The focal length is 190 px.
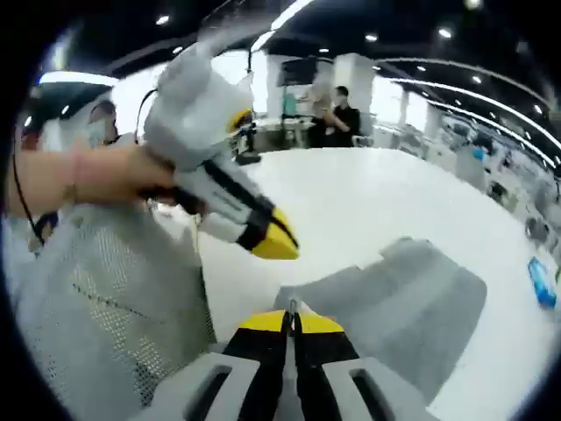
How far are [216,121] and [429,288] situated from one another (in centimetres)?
29.3

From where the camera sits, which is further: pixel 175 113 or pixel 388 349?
pixel 388 349

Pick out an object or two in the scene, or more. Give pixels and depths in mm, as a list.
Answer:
- towel [412, 298]: 175 mm

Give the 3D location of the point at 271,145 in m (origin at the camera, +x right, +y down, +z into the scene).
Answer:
(-0.207, -0.982, 2.125)

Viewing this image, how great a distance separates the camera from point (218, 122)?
10.1 centimetres

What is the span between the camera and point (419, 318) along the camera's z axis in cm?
15.2

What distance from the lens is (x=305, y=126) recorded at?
6.609 feet

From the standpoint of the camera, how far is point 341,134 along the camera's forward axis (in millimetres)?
1929

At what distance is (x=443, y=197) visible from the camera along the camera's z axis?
0.431 metres

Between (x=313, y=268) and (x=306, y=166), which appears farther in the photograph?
(x=306, y=166)

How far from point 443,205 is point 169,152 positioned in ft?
1.936

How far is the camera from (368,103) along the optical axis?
126.76 inches

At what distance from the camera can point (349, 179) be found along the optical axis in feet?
1.590

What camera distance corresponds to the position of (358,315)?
0.168 metres

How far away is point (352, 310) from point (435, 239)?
0.238m

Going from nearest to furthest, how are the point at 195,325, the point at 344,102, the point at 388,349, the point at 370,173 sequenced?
the point at 388,349 < the point at 195,325 < the point at 370,173 < the point at 344,102

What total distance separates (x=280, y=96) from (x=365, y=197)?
407.8cm

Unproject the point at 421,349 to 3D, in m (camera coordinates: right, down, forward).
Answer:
(0.138, 0.129, 0.121)
